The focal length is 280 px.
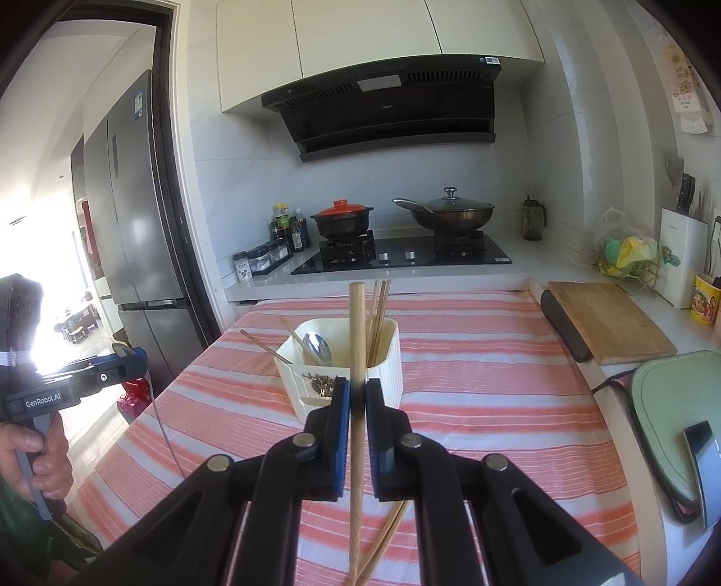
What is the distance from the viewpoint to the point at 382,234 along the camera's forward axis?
129.0cm

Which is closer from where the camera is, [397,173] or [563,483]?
[563,483]

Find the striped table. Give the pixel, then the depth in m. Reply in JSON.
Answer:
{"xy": [496, 383], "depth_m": 0.410}

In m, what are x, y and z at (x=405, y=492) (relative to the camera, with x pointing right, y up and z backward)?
(0.014, -0.051, -0.065)

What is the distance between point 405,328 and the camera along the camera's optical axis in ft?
2.043

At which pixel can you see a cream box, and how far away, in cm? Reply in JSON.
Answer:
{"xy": [387, 361], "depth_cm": 33.4}

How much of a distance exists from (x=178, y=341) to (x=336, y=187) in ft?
3.471

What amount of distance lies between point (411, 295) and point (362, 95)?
817 mm

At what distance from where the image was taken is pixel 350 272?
2.893ft

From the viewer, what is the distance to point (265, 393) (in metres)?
0.484

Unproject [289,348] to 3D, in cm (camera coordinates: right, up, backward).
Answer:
(-10.1, -5.6, -41.2)

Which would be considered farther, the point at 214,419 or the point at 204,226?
the point at 204,226

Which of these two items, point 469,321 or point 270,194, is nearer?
point 469,321

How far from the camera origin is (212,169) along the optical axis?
84.5 cm

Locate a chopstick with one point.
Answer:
(357, 361)

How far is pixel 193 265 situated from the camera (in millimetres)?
857

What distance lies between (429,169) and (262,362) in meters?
1.069

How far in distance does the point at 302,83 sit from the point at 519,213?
1.075 meters

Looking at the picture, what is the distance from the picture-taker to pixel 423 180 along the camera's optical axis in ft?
3.725

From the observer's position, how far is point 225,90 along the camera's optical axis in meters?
0.775
